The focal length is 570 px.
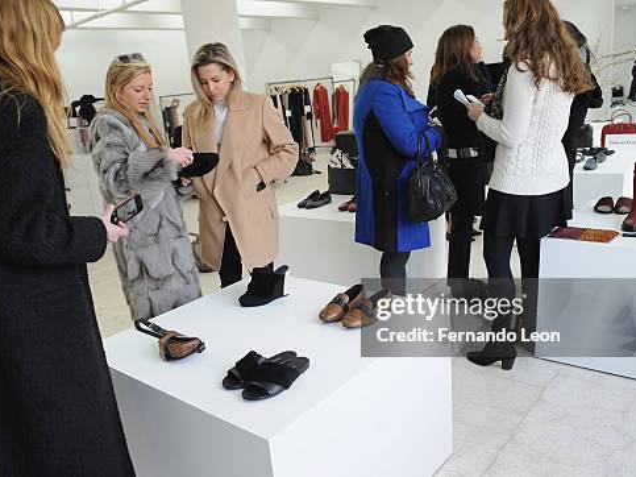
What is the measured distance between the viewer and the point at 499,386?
2.42 m

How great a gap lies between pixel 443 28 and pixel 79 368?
1027 centimetres

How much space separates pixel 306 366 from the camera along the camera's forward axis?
1.46 meters

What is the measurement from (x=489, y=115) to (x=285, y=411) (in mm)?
1728

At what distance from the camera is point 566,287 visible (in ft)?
8.28

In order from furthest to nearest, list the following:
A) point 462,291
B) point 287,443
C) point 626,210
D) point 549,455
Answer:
point 462,291, point 626,210, point 549,455, point 287,443

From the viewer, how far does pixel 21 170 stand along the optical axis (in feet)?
3.33

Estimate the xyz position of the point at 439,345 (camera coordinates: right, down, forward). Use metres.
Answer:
(0.38, 0.34, 1.81)

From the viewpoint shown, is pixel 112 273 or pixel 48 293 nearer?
pixel 48 293

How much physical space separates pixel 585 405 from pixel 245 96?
1.82m

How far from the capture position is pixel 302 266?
12.0 ft

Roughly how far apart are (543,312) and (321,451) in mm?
1628

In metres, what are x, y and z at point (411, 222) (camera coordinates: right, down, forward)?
(0.41, -0.07, 2.51)

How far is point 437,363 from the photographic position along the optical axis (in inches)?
70.5

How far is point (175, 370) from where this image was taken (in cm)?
154

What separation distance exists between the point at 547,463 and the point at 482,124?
1314 mm

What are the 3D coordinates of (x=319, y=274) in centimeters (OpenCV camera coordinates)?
(1, 23, 359)

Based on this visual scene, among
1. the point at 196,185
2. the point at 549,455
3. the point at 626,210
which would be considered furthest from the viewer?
the point at 626,210

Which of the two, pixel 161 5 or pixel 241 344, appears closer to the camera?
pixel 241 344

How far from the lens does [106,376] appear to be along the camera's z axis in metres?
1.22

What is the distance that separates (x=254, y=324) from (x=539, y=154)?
1351 millimetres

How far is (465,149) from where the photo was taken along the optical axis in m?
2.98

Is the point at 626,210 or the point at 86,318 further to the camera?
the point at 626,210
